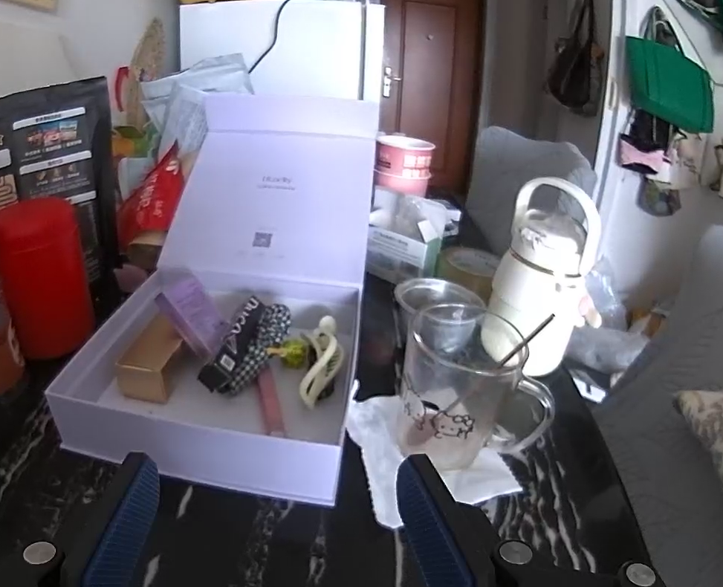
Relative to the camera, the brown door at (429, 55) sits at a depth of 354.2 cm.
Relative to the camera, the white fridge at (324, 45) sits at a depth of 100.1 cm.
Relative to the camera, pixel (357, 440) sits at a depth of 32.5 cm.
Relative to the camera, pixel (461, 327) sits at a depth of 33.8 cm.
